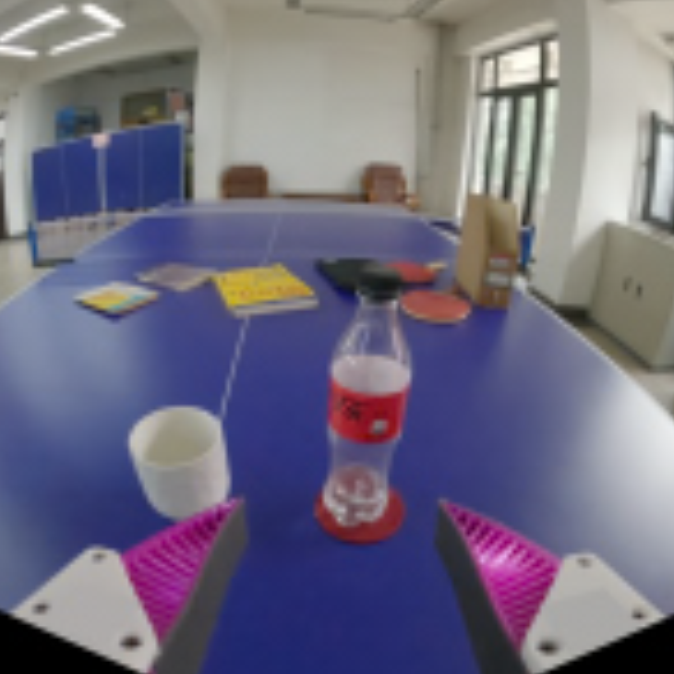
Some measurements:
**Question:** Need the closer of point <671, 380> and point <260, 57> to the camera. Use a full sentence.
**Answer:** Between point <671, 380> and point <260, 57>, the one more in the foreground is point <671, 380>.

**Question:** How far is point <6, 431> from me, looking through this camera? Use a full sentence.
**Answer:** The range from the camera to point <6, 431> is 1.4 feet.

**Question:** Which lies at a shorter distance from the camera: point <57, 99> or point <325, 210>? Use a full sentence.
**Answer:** Looking at point <57, 99> and point <325, 210>, what sits nearer the lens is point <325, 210>.

